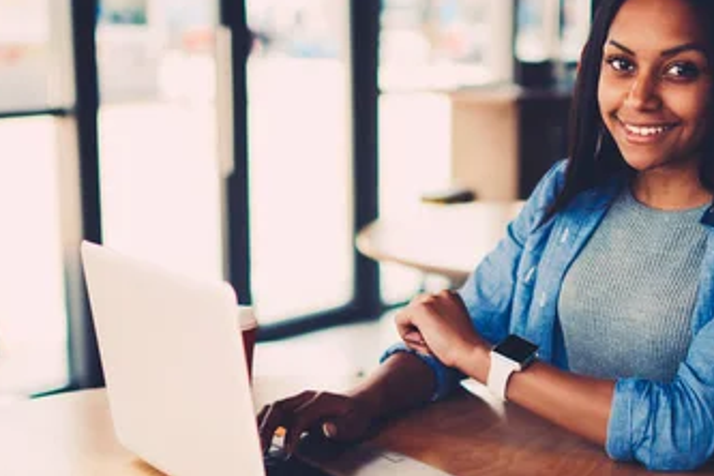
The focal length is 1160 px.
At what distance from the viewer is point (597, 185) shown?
1.66 m

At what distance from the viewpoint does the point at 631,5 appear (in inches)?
58.5

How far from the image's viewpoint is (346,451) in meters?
1.33

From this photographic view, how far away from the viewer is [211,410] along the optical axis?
1.06m

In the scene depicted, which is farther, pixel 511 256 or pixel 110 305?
pixel 511 256

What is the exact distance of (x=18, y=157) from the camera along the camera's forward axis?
13.4ft

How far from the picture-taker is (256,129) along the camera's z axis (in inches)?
200

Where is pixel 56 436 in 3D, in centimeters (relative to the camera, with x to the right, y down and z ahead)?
(-36, 24, 140)

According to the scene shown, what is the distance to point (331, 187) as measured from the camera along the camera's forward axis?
5521 mm

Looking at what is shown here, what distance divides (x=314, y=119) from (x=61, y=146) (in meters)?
1.54

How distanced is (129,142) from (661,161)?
327 centimetres

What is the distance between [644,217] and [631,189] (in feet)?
0.22

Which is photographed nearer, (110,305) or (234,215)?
(110,305)

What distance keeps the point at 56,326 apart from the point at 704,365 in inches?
131

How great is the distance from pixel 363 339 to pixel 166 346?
13.4 ft

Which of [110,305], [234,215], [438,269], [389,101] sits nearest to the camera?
[110,305]

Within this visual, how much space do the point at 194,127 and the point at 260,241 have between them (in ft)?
2.10

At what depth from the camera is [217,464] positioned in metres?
1.10

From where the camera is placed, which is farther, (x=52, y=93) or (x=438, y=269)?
(x=52, y=93)

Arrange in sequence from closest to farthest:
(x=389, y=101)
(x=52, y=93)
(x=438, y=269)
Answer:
1. (x=438, y=269)
2. (x=52, y=93)
3. (x=389, y=101)

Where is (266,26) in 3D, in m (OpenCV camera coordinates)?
(-0.38, -0.90, 4.99)

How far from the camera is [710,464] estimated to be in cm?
129

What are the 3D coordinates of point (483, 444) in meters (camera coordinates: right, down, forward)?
(0.15, 0.24, 1.36)
